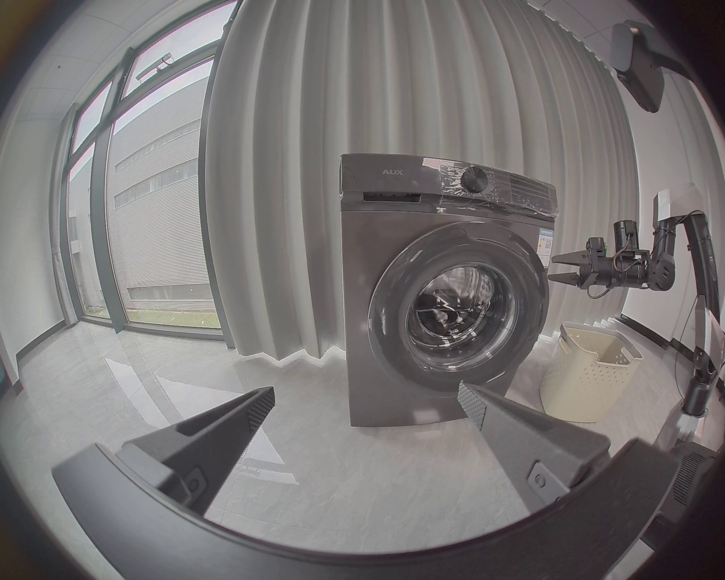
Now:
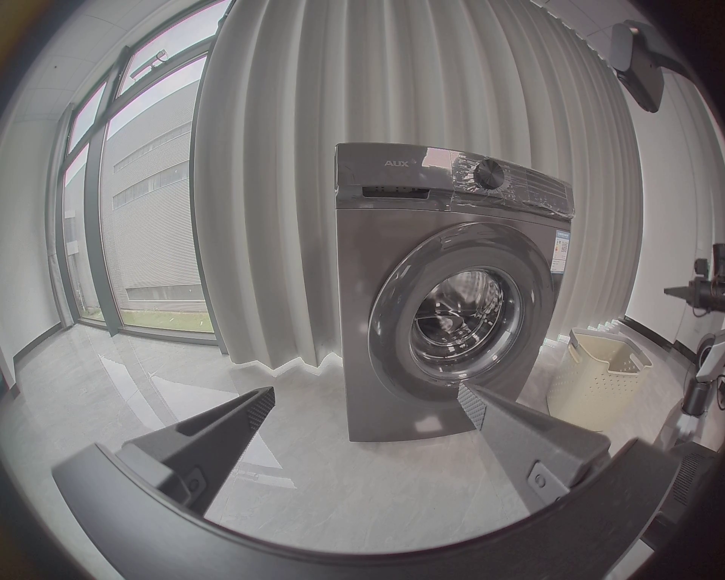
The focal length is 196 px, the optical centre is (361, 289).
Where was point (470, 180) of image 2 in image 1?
[457, 185]
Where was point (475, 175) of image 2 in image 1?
[461, 180]
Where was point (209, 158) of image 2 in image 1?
[218, 161]
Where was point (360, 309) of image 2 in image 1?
[361, 302]
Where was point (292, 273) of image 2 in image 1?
[298, 270]
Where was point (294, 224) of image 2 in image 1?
[300, 224]
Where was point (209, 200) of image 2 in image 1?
[219, 200]
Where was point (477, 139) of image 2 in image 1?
[471, 143]
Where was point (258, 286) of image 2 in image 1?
[265, 282]
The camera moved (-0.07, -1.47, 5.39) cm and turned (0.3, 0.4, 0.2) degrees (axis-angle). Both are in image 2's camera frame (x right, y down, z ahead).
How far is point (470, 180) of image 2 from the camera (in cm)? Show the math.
In image 1: (457, 185)
Lens distortion: too large to triangulate
Depth by eye ≈ 30.9 cm
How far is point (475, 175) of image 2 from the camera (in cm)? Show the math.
In image 1: (461, 180)
Lens distortion: too large to triangulate
Depth by eye ≈ 30.6 cm
